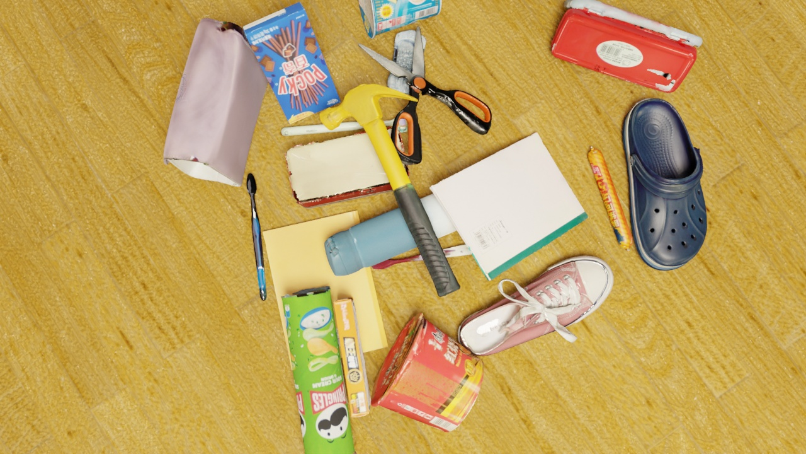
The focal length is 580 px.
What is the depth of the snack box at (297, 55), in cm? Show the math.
Opposite edges: (271, 13), (315, 113)
Physical span across the view: about 15.2 cm
Span in pixels = sqrt((315 - 271)^2 + (113 - 13)^2) = 109 px
Distance = focal length * physical span / span in pixels = 580 * 15.2 / 109 = 80.9 cm
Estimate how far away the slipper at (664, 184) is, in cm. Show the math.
Opposite edges: (657, 98), (674, 269)
Physical span across the view: about 24.3 cm
Span in pixels = sqrt((674 - 657)^2 + (269 - 98)^2) = 172 px
Distance = focal length * physical span / span in pixels = 580 * 24.3 / 172 = 81.9 cm
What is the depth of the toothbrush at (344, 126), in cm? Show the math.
Opposite edges: (280, 132), (392, 123)
Physical span across the view: about 16.8 cm
Span in pixels = sqrt((392 - 280)^2 + (132 - 123)^2) = 112 px
Distance = focal length * physical span / span in pixels = 580 * 16.8 / 112 = 87.0 cm
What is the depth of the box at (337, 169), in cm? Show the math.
Opposite edges: (289, 180), (380, 161)
Physical span across the view: about 13.4 cm
Span in pixels = sqrt((380 - 289)^2 + (180 - 161)^2) = 93 px
Distance = focal length * physical span / span in pixels = 580 * 13.4 / 93 = 83.6 cm
